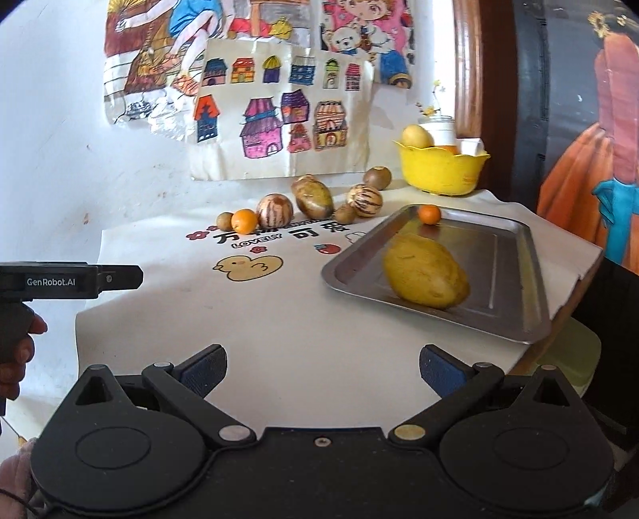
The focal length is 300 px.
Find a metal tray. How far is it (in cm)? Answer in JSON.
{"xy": [507, 305], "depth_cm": 23.1}
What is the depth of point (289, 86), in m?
0.46
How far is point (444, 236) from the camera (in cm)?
37.4
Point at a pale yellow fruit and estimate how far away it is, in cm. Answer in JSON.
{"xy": [413, 135], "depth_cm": 50.2}
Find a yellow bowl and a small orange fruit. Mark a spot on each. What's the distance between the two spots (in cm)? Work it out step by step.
Yellow bowl: pixel (433, 170), depth: about 52.1 cm
Small orange fruit: pixel (243, 220), depth: about 36.3 cm
Gap across the image: about 34.0 cm
Depth gap = 52.1 - 36.3 = 15.8 cm
Distance = sqrt(gap across the image^2 + depth gap^2) = sqrt(34.0^2 + 15.8^2) = 37.5 cm
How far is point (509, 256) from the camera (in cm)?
31.5
